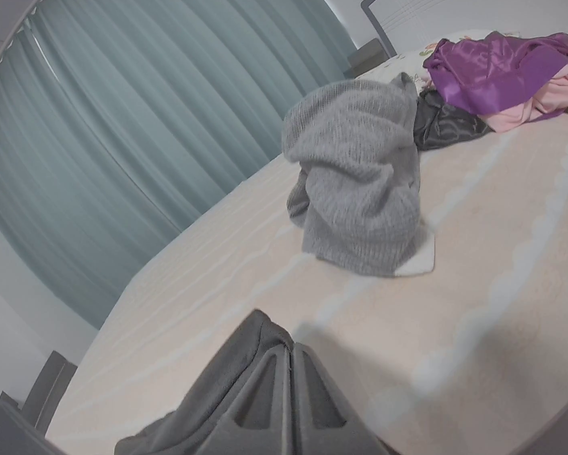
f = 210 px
Prompt: closer to camera: point (344, 345) or point (371, 410)?
Response: Closer: point (371, 410)

Prompt: Which is farther out, point (431, 214) or point (136, 224)?
Response: Point (136, 224).

Prompt: Checking: how far is point (233, 271) from my camera right now, in cm?
Response: Approximately 28.6cm.

